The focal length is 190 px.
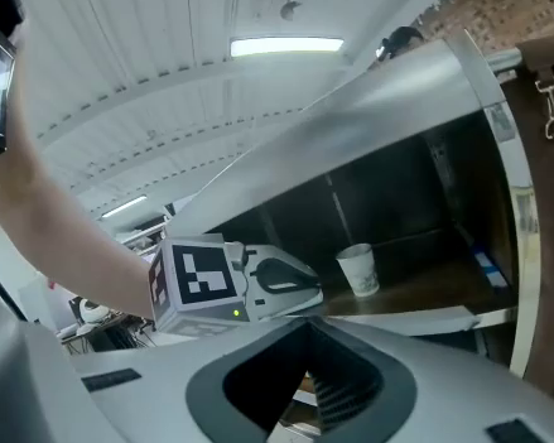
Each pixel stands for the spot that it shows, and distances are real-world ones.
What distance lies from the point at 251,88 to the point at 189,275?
2615mm

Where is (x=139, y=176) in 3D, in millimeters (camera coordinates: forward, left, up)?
(2771, 2219, 698)

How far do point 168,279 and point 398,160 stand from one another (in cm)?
57.8

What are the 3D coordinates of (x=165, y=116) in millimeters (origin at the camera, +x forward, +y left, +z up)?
(2040, 1385, 1236)

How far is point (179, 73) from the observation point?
5.303 ft

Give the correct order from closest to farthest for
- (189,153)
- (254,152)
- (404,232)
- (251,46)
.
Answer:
1. (254,152)
2. (404,232)
3. (251,46)
4. (189,153)

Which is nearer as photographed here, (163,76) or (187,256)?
(187,256)

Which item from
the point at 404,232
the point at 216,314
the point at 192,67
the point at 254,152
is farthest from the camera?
the point at 192,67

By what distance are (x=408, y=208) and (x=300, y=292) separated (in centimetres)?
44.2

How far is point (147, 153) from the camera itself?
96.96 inches

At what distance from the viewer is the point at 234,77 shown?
6.125 ft

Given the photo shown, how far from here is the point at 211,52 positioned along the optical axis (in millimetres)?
1511

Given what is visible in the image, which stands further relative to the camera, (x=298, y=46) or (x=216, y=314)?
(x=298, y=46)

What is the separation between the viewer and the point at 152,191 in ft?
10.336

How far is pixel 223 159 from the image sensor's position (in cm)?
346.7

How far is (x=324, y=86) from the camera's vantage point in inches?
94.90

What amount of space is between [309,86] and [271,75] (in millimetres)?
660

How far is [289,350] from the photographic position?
0.085m

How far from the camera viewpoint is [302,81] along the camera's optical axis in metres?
2.220

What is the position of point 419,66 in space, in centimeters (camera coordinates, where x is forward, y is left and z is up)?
(10.5, -11.5, 13.5)

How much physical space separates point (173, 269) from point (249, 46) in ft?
6.029

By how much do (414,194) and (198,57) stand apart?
7.317ft
